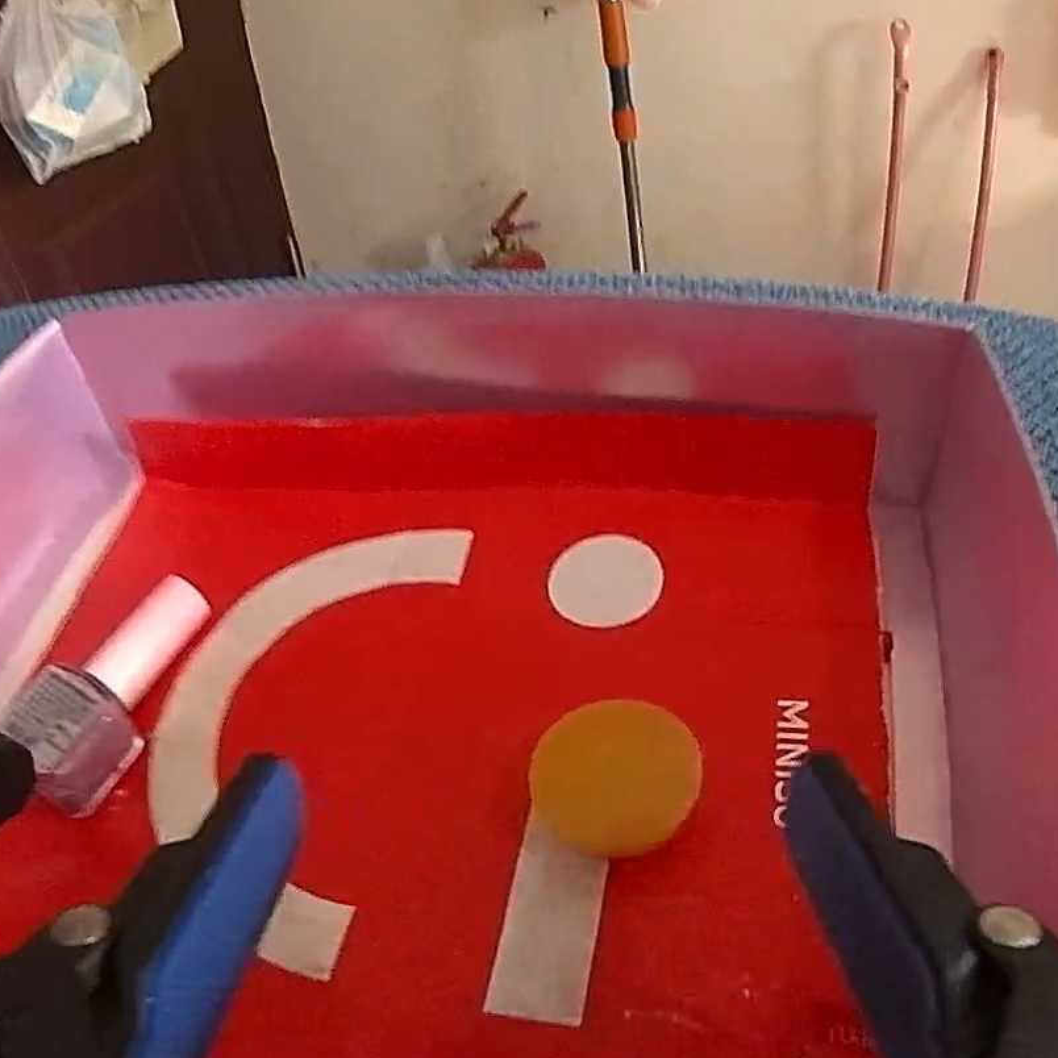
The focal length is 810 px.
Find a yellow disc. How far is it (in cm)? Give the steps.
Position in the image: (615, 771)
Endpoints: (529, 779), (700, 779)
Span in pixels = 700 − 529 = 171 px
Real span ≈ 3.7 cm
Depth = focal length × real span ÷ span in pixels = 810 × 3.7 ÷ 171 = 17.5 cm
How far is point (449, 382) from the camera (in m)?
0.243
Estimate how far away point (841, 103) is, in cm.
101.5
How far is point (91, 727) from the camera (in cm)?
18.9
